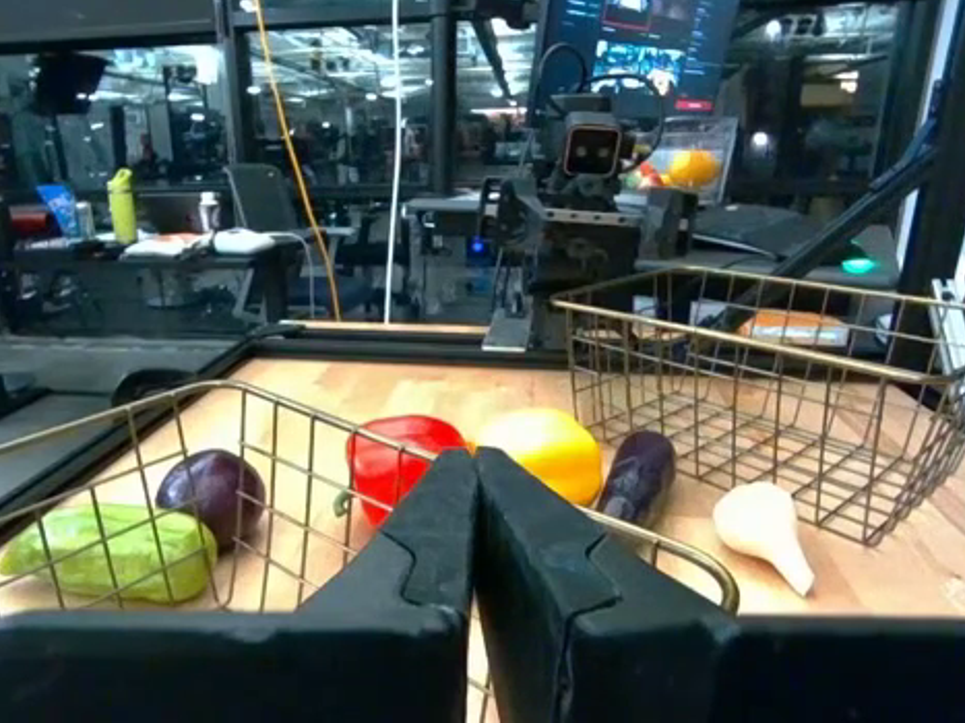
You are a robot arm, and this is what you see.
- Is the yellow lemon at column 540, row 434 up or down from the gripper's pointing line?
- down
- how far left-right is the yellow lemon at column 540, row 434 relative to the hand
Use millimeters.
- 71 mm right
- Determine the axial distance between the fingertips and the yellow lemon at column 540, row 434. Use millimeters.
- about 304 mm
